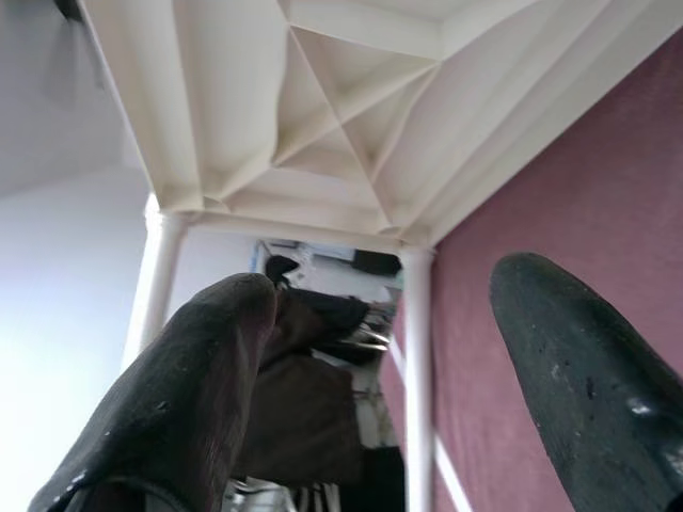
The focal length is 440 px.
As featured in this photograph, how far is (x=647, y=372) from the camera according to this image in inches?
2.31

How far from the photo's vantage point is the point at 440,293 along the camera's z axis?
0.622 m

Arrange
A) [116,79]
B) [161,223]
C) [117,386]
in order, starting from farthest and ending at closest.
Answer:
1. [161,223]
2. [116,79]
3. [117,386]

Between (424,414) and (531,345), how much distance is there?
53.1 cm

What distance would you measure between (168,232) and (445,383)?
39.1cm

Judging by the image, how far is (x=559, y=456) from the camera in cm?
7.5

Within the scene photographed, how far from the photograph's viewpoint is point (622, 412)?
5.8 cm

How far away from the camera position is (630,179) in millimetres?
334

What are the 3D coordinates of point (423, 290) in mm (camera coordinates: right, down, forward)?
(112, 49, 619)

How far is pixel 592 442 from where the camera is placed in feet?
0.212

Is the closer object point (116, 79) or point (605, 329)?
point (605, 329)

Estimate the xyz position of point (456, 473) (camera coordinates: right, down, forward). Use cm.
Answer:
(13.4, 25.9, 51.6)

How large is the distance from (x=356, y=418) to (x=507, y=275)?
0.764m

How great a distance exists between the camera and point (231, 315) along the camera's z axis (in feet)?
0.242

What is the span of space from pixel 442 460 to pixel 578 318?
0.542m

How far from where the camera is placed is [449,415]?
549 millimetres

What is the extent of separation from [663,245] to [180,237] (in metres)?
0.448

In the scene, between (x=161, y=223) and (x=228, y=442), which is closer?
(x=228, y=442)

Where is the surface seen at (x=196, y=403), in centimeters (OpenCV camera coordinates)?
(-2.0, 2.1, 6.0)

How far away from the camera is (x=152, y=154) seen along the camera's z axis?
0.401 meters

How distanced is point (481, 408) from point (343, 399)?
385mm

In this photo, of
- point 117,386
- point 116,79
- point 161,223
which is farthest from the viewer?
point 161,223

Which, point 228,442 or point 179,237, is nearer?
point 228,442
